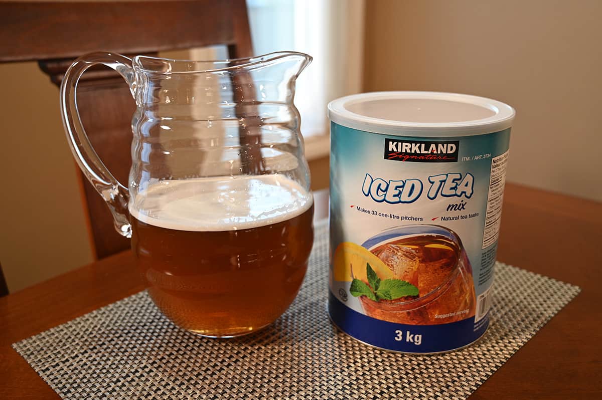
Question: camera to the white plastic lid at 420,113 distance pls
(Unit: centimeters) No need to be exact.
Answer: approx. 78 centimeters

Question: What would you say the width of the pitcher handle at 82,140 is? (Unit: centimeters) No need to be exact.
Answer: approx. 7 centimeters

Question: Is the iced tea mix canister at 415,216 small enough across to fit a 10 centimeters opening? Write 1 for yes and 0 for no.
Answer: 0

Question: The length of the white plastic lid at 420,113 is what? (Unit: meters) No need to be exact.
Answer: approx. 0.17 meters

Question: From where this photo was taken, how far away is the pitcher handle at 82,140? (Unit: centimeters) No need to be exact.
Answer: approx. 73 centimeters

